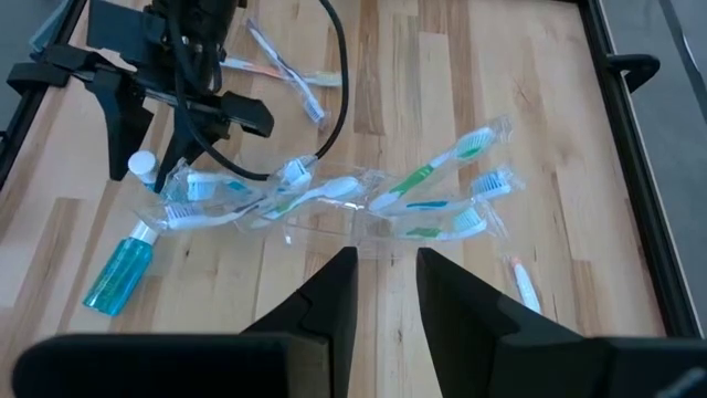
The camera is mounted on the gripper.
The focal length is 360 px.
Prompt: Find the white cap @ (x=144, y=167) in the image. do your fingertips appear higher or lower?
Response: lower

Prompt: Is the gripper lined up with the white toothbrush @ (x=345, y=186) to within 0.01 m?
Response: no

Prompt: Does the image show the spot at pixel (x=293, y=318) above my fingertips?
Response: no

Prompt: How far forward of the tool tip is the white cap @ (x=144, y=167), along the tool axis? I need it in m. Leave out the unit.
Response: 0.192

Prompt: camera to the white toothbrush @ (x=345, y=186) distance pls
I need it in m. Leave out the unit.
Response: 0.238

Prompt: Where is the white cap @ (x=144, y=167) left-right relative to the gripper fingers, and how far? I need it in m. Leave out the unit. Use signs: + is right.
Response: -0.186

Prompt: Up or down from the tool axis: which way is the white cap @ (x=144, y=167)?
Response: down

